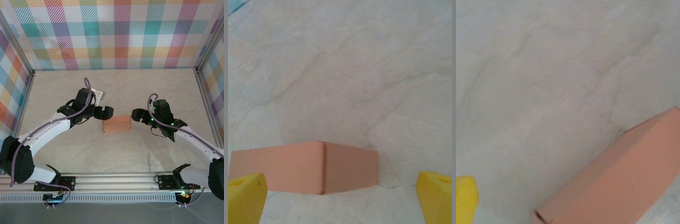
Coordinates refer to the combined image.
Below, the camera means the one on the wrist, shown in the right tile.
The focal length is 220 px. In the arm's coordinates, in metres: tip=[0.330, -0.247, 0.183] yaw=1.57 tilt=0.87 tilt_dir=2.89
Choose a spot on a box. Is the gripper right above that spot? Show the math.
Box: pixel (626, 187)
Where the gripper would land: (535, 190)
Offset right in the image ≈ 0.056 m
Offset up in the image ≈ 0.000 m
Image right, in the arm's axes = (cos(yaw), sin(yaw)) = (cos(1.57), sin(1.57)) = (0.001, 1.000)
Image up, in the arm's axes = (-sin(yaw), cos(yaw)) = (-1.000, 0.001)
Move = offset right × image right + offset up × image up = 0.056 × (0.001, 1.000) + 0.000 × (-1.000, 0.001) = (0.000, 0.056) m
Goal = tip + move = (0.330, -0.247) + (0.000, 0.056) = (0.330, -0.191) m
Distance to move = √(0.000² + 0.056²) = 0.056 m
Lined up (within 0.02 m)? 0.056 ≥ 0.02, so no
